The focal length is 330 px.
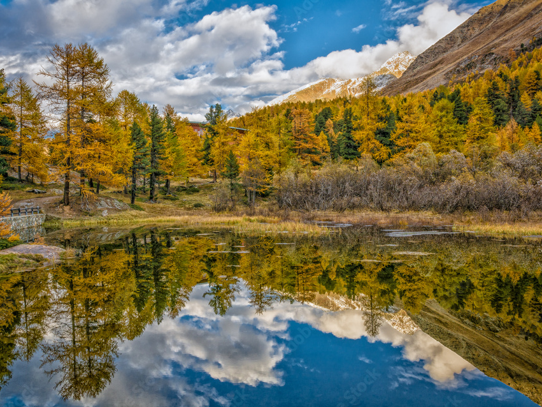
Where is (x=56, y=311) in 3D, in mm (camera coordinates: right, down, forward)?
(-5170, 2599, 7790)

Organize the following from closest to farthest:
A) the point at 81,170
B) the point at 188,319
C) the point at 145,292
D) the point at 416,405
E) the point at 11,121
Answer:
the point at 416,405, the point at 188,319, the point at 145,292, the point at 81,170, the point at 11,121

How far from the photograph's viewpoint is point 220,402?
4.51 m

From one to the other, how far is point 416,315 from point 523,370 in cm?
253

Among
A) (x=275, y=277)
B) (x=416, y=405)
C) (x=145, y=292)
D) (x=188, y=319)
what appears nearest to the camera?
(x=416, y=405)

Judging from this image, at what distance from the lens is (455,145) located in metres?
50.7

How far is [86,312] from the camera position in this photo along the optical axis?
7.82 meters

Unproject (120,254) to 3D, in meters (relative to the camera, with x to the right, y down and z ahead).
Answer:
(-7.30, 2.45, 15.70)

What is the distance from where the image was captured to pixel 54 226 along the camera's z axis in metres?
27.1

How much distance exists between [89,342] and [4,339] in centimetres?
166

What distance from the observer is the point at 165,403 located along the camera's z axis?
14.8 ft

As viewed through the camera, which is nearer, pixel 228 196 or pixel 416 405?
pixel 416 405

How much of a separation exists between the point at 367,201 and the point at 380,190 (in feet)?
5.92

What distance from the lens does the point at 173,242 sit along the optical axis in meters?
19.6

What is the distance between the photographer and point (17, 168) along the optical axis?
4382cm

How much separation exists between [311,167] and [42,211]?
106 ft

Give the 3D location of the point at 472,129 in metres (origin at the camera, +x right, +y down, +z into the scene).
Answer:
(31.38, -11.48, 51.73)

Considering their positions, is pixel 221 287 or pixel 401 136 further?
pixel 401 136

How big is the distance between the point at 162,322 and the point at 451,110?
2551 inches

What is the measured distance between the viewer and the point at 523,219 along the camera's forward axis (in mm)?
23323

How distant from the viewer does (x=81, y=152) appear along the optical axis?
29.0 meters

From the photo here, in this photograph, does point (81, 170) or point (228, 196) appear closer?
point (81, 170)

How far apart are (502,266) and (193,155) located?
5177 cm
